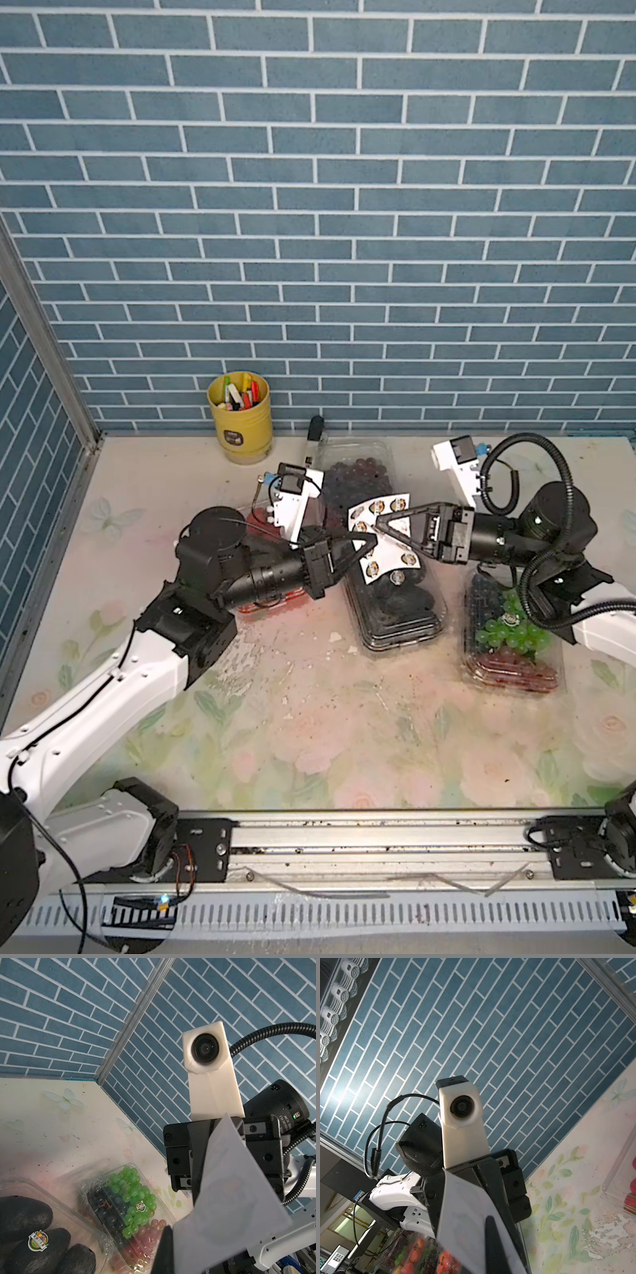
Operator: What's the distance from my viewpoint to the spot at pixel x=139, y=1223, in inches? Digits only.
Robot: 13.6
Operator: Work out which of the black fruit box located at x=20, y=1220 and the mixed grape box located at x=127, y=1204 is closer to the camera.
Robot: black fruit box
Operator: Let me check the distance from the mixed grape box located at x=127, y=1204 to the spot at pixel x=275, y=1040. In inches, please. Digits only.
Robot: 23.5
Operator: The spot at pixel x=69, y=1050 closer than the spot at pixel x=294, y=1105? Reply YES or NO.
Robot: NO
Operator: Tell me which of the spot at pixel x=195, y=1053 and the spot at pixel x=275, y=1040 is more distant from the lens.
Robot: spot at pixel x=275, y=1040
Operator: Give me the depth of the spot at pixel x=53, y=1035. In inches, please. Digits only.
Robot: 21.6
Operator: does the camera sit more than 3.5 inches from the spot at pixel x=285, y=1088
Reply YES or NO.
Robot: YES
